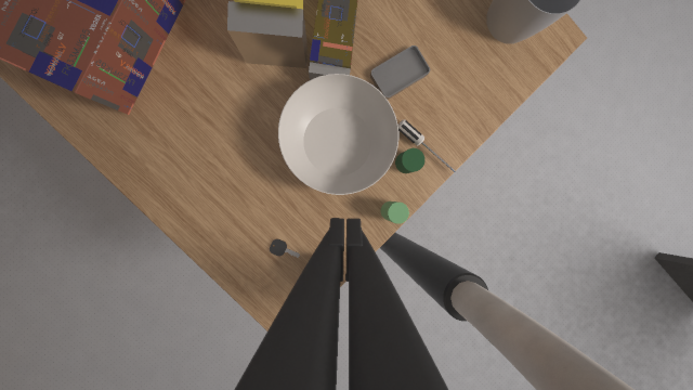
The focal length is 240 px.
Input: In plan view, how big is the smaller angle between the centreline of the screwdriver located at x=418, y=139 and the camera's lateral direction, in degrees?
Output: 40 degrees
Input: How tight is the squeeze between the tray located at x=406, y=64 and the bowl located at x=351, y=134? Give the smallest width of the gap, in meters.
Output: 0.038 meters
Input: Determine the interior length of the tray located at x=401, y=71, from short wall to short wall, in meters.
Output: 0.097 meters
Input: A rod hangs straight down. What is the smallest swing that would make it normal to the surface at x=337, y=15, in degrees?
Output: 11 degrees
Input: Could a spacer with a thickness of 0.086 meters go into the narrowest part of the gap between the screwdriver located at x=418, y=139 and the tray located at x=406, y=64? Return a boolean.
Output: false
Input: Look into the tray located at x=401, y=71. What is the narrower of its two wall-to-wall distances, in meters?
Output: 0.054 meters
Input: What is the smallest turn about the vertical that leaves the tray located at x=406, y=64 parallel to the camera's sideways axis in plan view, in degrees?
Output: 33 degrees
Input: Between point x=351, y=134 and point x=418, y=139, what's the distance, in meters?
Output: 0.121 meters
